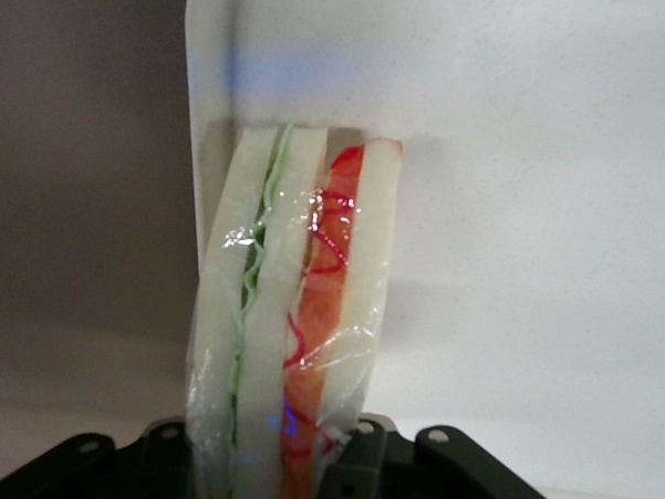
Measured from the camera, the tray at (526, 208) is 15.6 centimeters away.
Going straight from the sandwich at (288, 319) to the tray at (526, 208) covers 10.0 centimeters.
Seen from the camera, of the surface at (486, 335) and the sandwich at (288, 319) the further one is the surface at (486, 335).
